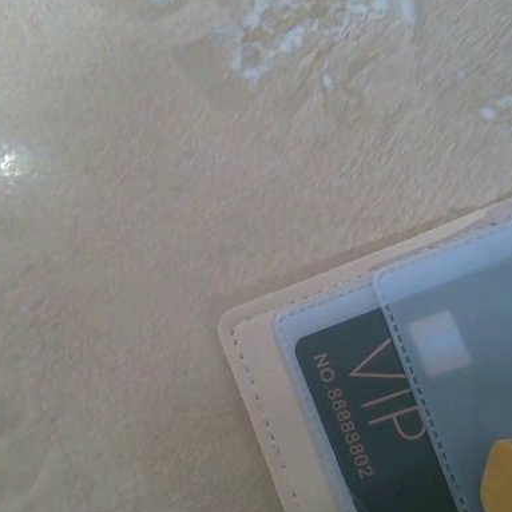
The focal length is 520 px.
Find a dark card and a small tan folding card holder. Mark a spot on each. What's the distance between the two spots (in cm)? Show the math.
Dark card: at (350, 365), depth ≈ 11.0 cm
Small tan folding card holder: at (496, 325), depth ≈ 10.1 cm
Offset across the image ≈ 2.8 cm
Depth offset = 11.0 − 10.1 = 0.9 cm
Straight-line distance = √(offset across the image² + depth offset²) = √(2.8² + 0.9²) = 2.9 cm
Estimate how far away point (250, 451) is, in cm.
11.7
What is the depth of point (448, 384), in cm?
10.3
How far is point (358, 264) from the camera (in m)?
0.111
